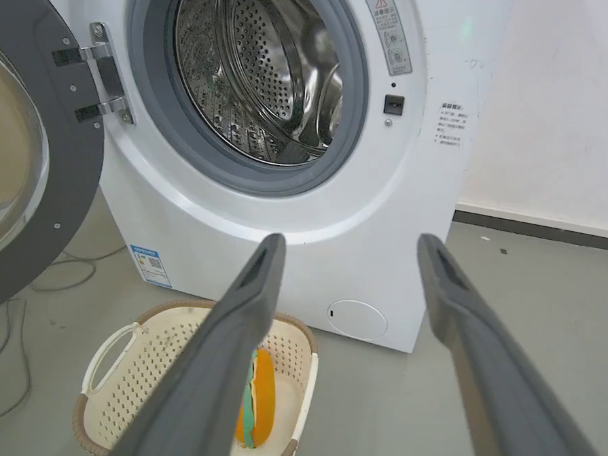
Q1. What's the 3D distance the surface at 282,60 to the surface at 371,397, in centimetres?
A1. 73.8 centimetres

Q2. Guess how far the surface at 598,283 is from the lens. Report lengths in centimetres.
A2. 76.0 centimetres

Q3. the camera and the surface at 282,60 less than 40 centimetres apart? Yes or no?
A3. No

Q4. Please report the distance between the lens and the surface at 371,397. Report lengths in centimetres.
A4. 58.8 centimetres

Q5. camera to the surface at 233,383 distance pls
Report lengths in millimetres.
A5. 71 millimetres

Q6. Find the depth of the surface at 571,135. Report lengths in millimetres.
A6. 728 millimetres

